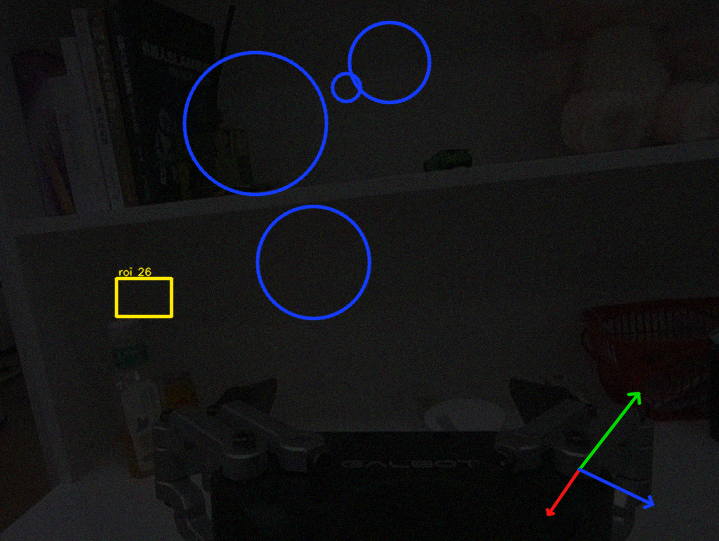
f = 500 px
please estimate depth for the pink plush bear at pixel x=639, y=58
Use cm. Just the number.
58.3

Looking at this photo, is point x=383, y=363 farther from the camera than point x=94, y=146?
Yes

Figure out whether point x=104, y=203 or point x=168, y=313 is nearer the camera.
point x=104, y=203

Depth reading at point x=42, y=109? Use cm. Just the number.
63.2

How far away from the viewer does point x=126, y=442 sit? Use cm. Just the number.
64.5

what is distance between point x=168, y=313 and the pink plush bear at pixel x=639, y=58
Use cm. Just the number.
78.7

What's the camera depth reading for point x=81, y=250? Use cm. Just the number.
72.0

